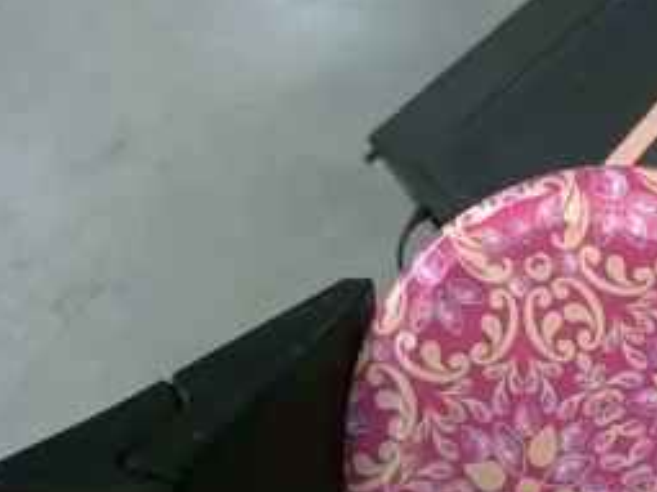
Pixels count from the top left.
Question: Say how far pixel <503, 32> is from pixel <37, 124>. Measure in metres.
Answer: approx 0.92 m

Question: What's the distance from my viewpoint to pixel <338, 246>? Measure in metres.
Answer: That's 1.24 m.

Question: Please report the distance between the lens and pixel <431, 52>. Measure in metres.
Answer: Maybe 1.27 m.

